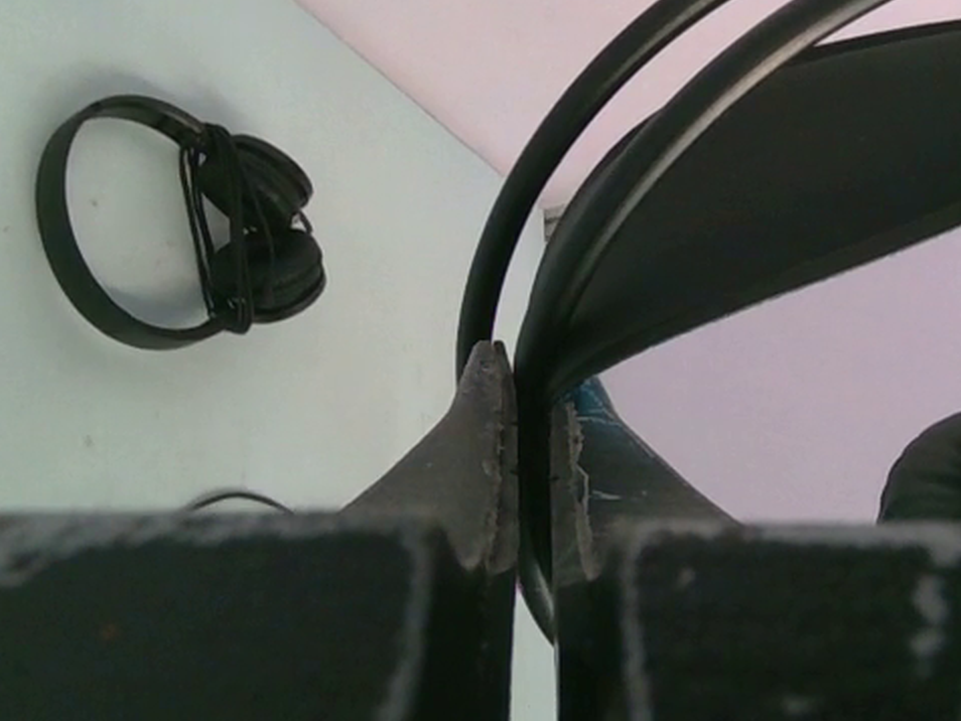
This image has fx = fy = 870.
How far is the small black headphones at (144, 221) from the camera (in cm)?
51.2
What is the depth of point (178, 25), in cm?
58.2
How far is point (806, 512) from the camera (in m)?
0.854
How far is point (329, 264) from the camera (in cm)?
67.2
